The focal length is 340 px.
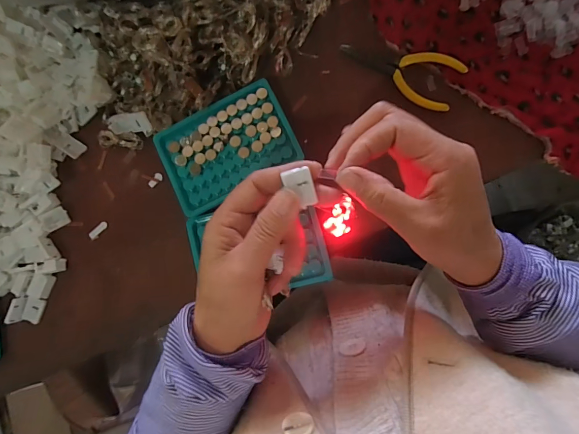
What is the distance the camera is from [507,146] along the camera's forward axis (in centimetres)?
33.2

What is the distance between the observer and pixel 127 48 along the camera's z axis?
0.355 metres

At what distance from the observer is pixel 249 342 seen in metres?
0.258

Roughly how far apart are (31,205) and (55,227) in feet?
0.111

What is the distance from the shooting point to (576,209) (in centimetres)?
86.9

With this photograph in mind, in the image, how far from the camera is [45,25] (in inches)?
14.36

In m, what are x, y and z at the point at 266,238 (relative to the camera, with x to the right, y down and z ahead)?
(-0.015, 0.014, 0.223)

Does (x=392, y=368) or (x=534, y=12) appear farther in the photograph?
(x=534, y=12)

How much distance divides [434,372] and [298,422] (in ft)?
0.335

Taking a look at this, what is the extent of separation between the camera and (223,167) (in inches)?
13.57

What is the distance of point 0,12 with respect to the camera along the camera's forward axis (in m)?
0.351

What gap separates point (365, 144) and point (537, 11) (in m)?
0.269

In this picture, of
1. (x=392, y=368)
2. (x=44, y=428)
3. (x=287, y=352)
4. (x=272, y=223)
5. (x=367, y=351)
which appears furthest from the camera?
(x=44, y=428)

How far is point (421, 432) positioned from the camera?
210mm

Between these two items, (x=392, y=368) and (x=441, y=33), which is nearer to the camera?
(x=392, y=368)

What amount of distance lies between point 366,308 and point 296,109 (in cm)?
22.0

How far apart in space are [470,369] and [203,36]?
0.371 m

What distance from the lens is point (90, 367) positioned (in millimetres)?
878

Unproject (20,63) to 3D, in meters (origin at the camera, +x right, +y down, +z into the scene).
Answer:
(-0.283, -0.162, 0.359)

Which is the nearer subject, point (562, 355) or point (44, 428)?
point (562, 355)

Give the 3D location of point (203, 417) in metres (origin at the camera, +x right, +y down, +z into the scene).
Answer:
(-0.063, 0.146, 0.248)

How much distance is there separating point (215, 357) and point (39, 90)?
345mm

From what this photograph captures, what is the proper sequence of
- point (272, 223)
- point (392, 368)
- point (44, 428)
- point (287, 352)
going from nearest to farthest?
point (272, 223), point (392, 368), point (287, 352), point (44, 428)
